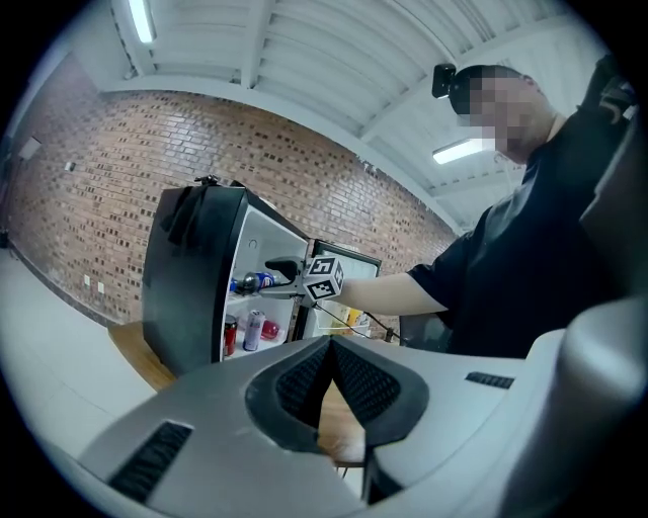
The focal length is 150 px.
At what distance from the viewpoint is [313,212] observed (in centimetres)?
142.7

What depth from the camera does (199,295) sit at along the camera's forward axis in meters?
0.223

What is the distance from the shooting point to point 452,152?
1.086 metres

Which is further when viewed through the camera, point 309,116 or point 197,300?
point 309,116

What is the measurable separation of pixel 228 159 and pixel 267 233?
1.152 meters

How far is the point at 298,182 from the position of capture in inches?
52.83

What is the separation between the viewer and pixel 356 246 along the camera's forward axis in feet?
5.484

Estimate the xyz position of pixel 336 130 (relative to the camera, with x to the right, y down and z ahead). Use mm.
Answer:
(120, -1454, 1470)

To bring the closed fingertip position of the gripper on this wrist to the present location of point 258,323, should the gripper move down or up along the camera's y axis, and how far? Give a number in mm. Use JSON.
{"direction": "down", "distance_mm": 160}

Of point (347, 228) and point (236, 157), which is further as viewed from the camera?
point (347, 228)

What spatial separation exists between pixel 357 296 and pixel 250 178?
4.339 feet

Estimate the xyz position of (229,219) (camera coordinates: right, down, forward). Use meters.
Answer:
(-0.163, -0.062, 0.229)

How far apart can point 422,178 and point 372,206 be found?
4.521ft

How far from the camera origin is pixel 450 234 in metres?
2.736

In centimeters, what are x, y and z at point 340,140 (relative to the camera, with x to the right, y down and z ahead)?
(16.5, -132.0, 149.6)

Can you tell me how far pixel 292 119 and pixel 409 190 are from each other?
182.6 cm

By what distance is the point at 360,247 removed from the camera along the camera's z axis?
1699mm

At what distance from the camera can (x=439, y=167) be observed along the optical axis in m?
1.805

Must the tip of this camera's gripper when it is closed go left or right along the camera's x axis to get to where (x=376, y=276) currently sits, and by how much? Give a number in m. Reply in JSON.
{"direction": "right", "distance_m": 0.264}

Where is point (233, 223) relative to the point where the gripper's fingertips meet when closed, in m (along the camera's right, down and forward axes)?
(-0.161, -0.107, 0.118)

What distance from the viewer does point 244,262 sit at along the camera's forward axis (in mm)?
550

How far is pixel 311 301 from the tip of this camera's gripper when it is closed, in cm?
26.2

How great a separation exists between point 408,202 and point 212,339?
249.3 cm

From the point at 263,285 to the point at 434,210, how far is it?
120.01 inches

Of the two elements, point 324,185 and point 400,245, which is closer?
point 324,185

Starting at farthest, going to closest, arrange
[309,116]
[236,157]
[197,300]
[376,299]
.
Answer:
[309,116], [236,157], [376,299], [197,300]

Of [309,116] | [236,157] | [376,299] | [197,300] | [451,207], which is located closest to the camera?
[197,300]
